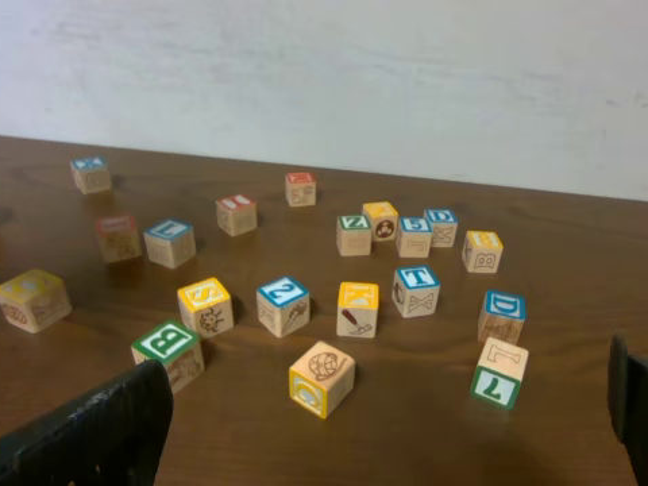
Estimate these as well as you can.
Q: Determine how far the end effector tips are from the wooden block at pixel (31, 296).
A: 0.318 meters.
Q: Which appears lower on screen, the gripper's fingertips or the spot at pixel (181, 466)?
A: The spot at pixel (181, 466).
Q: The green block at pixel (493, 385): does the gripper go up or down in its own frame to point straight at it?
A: Down.
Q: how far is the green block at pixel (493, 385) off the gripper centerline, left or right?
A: Right 0.071 meters.
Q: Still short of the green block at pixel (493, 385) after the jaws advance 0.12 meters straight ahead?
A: Yes.
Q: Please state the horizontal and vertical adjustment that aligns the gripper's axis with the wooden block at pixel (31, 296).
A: Left 0.245 meters, down 0.087 meters.
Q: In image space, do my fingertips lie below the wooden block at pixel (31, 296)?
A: Yes.
